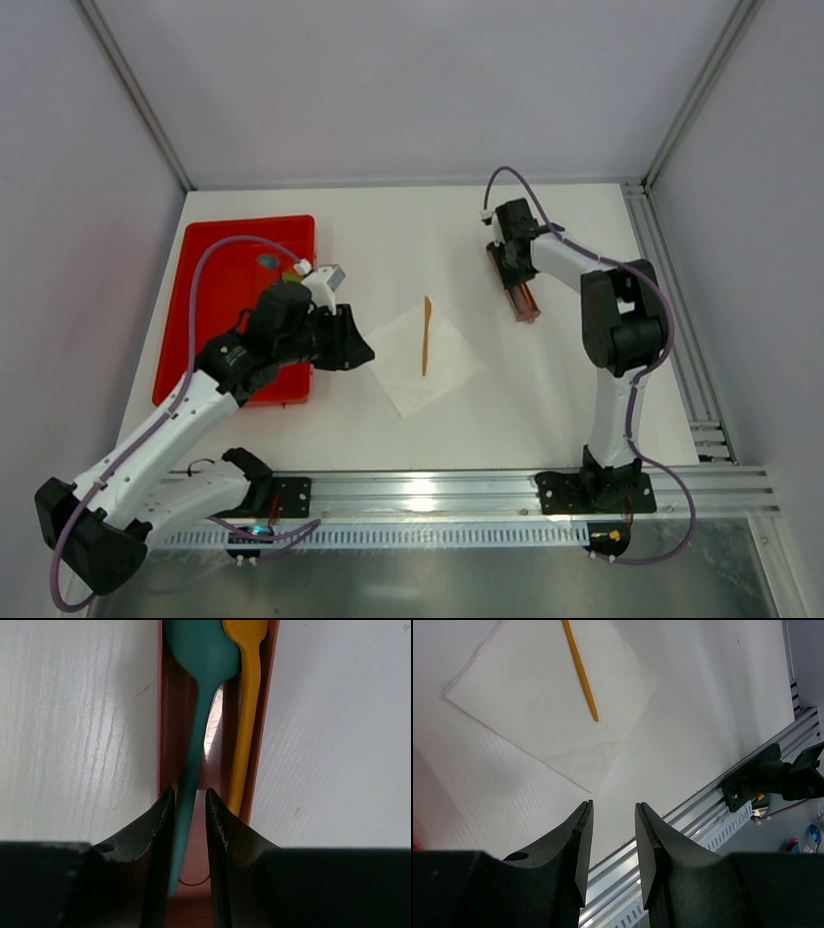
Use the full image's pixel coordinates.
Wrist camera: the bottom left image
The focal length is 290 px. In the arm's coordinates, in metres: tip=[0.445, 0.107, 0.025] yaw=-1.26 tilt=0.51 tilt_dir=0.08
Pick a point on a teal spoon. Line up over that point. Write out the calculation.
Teal spoon: pixel (200, 639)
Spot straight below the gripper: (189, 793)
Error right in the image ≈ 0.004 m
Error up in the image ≈ 0.073 m
Image right, in the arm's axes = (cos(yaw), sin(yaw)) = (cos(-1.26), sin(-1.26)) = (0.306, -0.952)
Image up, in the arm's axes = (-sin(yaw), cos(yaw)) = (0.952, 0.306)
Move = error right × image right + error up × image up = 0.004 × (0.306, -0.952) + 0.073 × (0.952, 0.306) = (0.071, 0.019) m
New position = tip + move = (0.445, 0.107) + (0.071, 0.019) = (0.516, 0.126) m
Length of the move = √(0.071² + 0.019²) = 0.073 m
Lined up before the move (within 0.02 m)? 0.073 ≥ 0.02, so no
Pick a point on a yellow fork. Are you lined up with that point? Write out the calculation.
Yellow fork: pixel (247, 624)
Spot straight below the gripper: (189, 793)
Error right in the image ≈ 0.021 m
Error up in the image ≈ 0.079 m
Image right, in the arm's axes = (cos(yaw), sin(yaw)) = (cos(-1.26), sin(-1.26)) = (0.306, -0.952)
Image up, in the arm's axes = (-sin(yaw), cos(yaw)) = (0.952, 0.306)
Move = error right × image right + error up × image up = 0.021 × (0.306, -0.952) + 0.079 × (0.952, 0.306) = (0.082, 0.004) m
New position = tip + move = (0.445, 0.107) + (0.082, 0.004) = (0.527, 0.111) m
Length of the move = √(0.082² + 0.004²) = 0.082 m
Lined up (within 0.02 m)? 0.082 ≥ 0.02, so no
